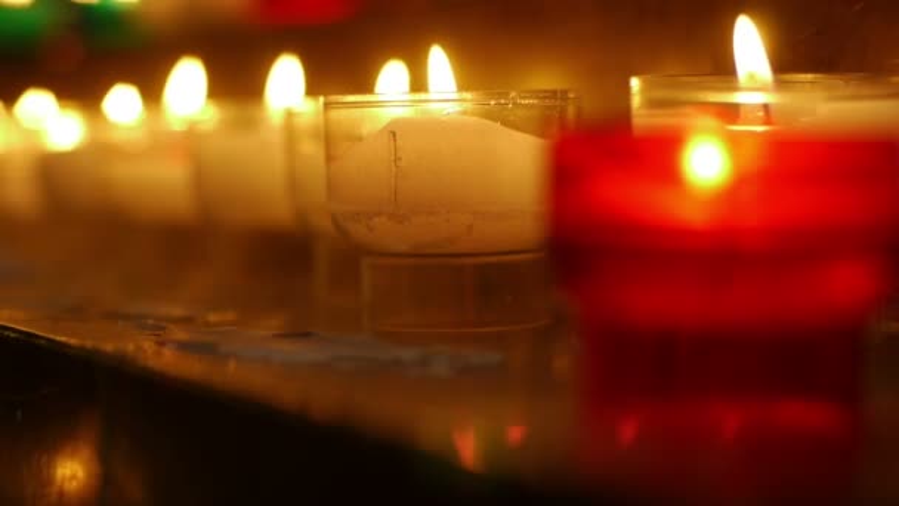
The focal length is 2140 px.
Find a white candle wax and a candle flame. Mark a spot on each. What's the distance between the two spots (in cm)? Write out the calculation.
White candle wax: at (441, 187), depth: about 50.6 cm
Candle flame: at (750, 55), depth: about 49.3 cm
Difference in the image plane: about 7.7 cm
Depth difference = 50.6 - 49.3 = 1.3 cm
Distance = sqrt(difference in the image plane^2 + depth difference^2) = sqrt(7.7^2 + 1.3^2) = 7.8 cm
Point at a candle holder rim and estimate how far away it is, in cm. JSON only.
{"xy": [454, 98], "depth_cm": 50.7}
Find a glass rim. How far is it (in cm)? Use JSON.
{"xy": [772, 93], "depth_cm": 45.6}
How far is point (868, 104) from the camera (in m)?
0.445
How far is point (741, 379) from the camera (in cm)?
40.8
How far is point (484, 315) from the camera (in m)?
0.515
